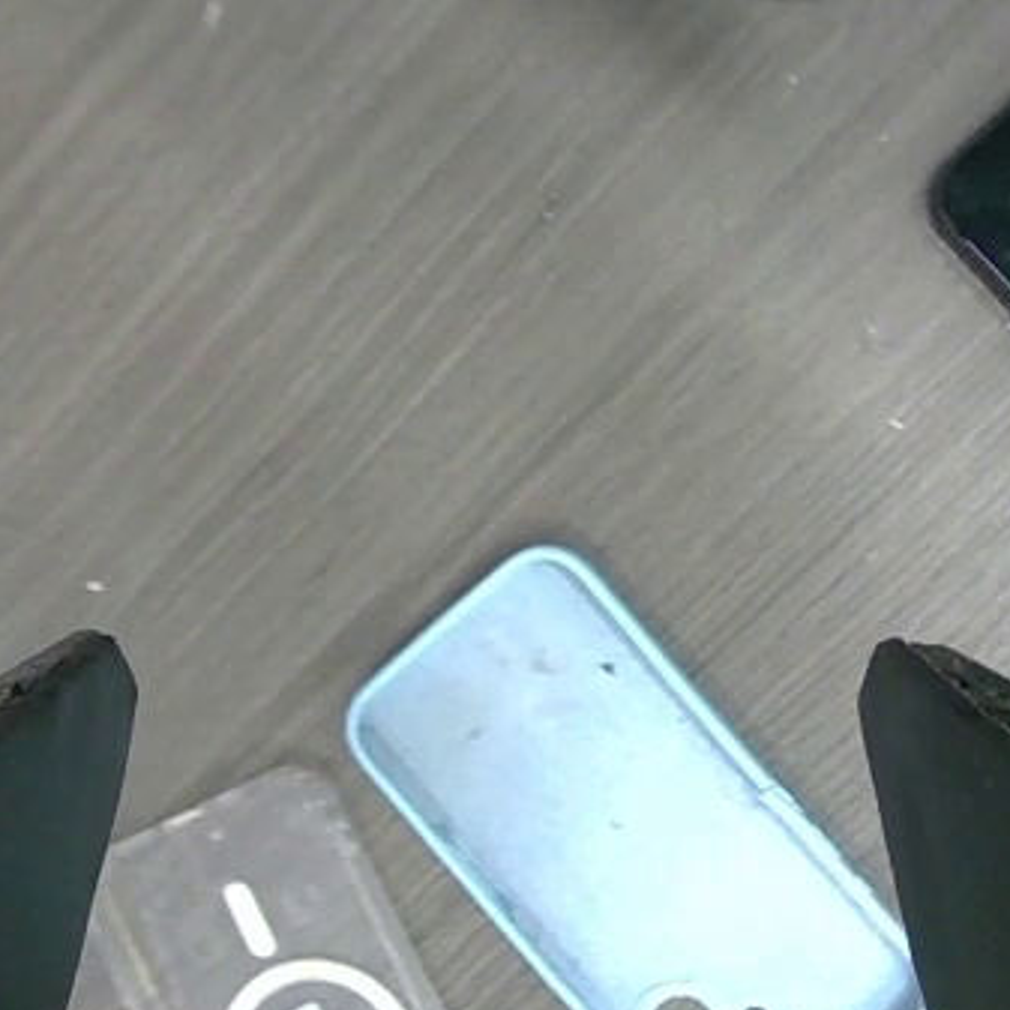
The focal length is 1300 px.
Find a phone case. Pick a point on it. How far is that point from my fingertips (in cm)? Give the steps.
Where the fingertips would meet: pixel (514, 664), depth ~ 14.9 cm
Phone case: pixel (591, 801), depth ~ 32.6 cm
Ahead = object depth - fingertip depth = 32.6 - 14.9 = 17.7 cm
Right of the fingertips ~ 1.6 cm
Down from the fingertips ~ 5.7 cm
Total distance = sqrt(ahead**2 + right**2 + down**2) = sqrt(17.7**2 + 1.6**2 + 5.7**2) = 18.7 cm
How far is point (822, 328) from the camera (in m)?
0.31
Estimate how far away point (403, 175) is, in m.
0.32
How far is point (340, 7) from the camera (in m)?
0.32
